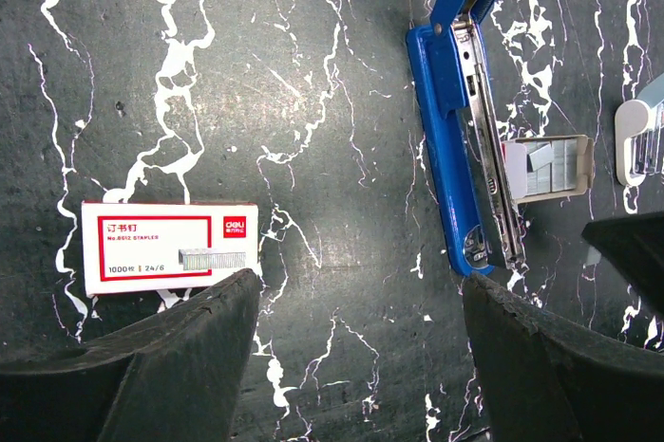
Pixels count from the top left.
The segment joining the stapler @ (x=445, y=43) and the box @ (x=156, y=246) has a length of 16.8 centimeters.
The physical width of the box @ (x=156, y=246) comes out to 3.6 centimeters.
Between the box @ (x=156, y=246) and the stapler @ (x=445, y=43), the lens is nearest to the box.
